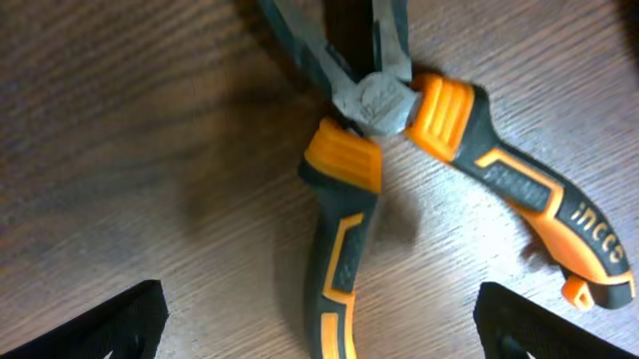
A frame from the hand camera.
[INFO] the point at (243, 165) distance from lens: 4 inches.
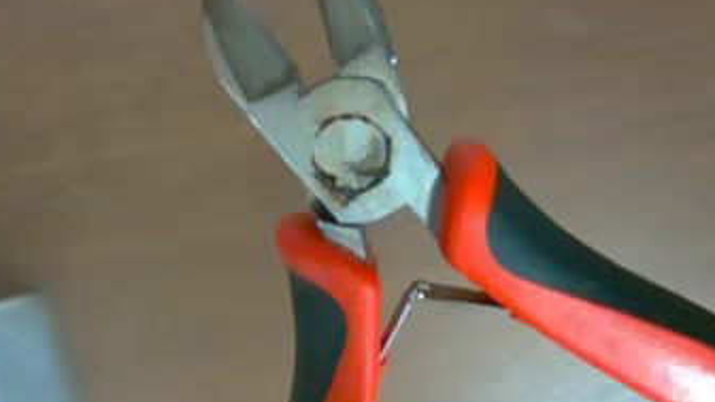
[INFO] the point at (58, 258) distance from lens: 12 inches.
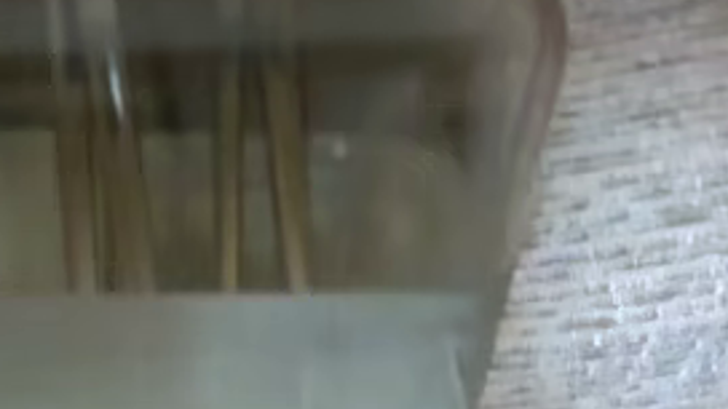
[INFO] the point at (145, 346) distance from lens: 3 inches.
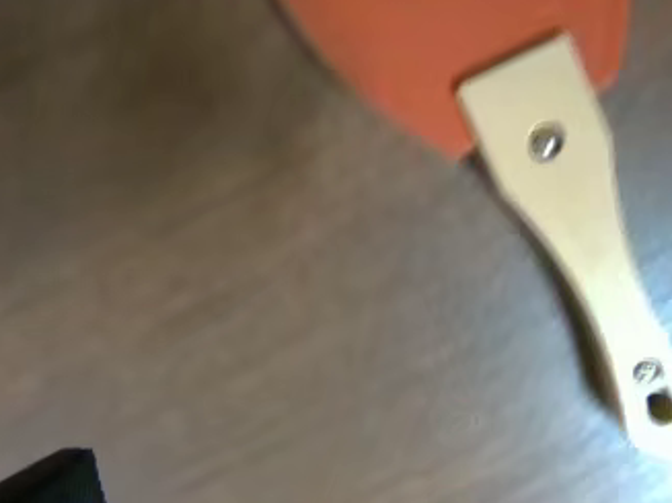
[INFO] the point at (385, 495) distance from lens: 9 inches.
